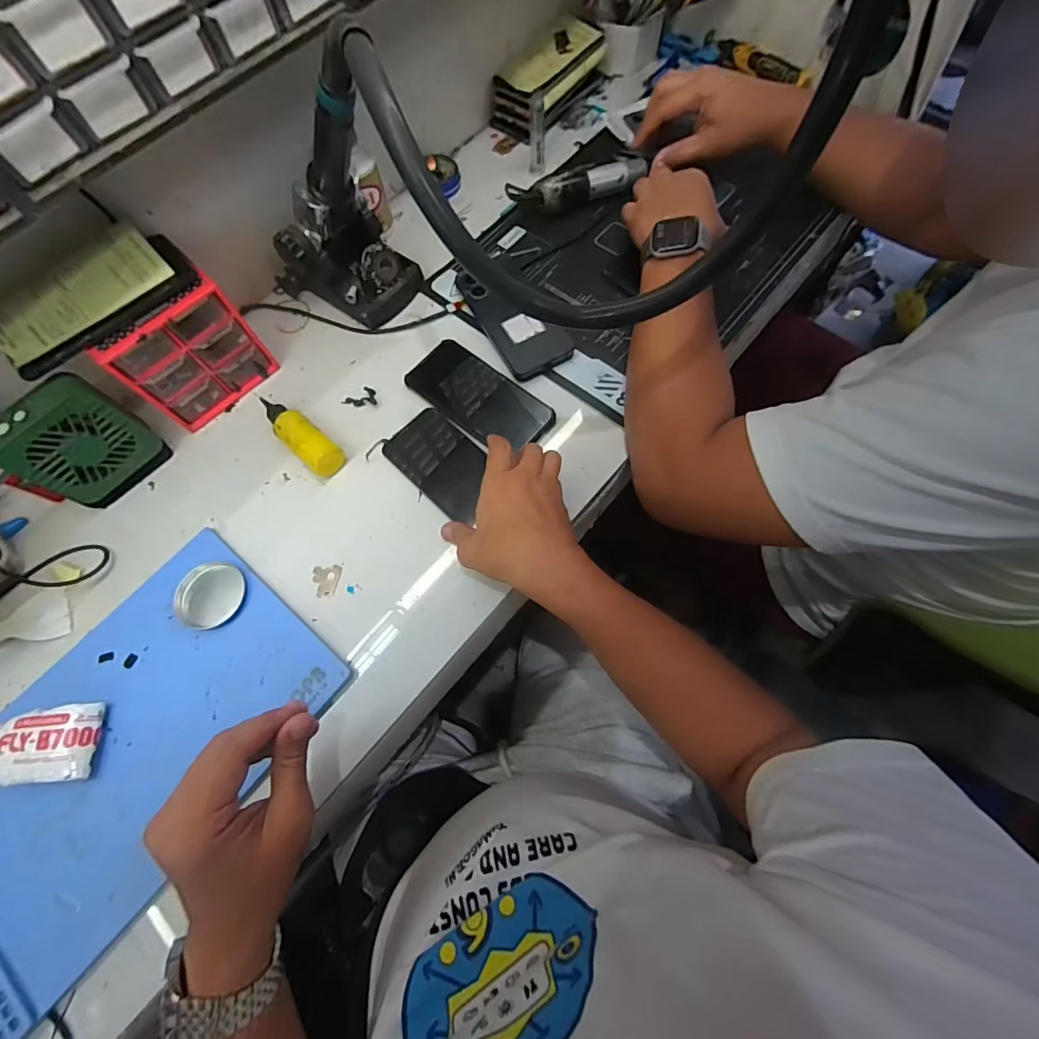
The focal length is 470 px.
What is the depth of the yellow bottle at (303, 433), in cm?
51.0
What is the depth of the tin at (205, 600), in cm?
44.3
